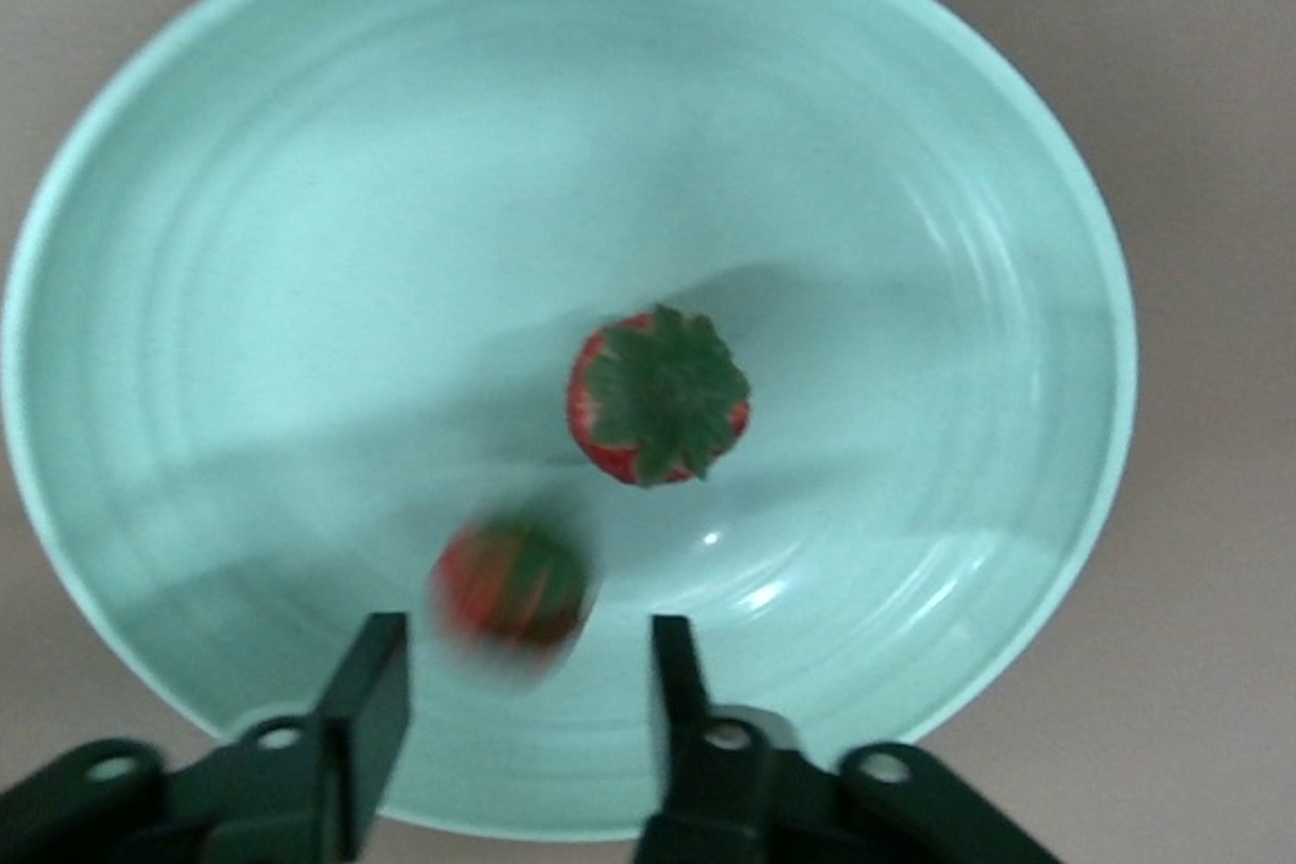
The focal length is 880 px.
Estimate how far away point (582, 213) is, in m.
0.155
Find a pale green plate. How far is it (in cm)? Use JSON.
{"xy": [279, 229], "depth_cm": 15.4}
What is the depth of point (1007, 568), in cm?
17.5
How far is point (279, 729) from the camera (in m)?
0.116
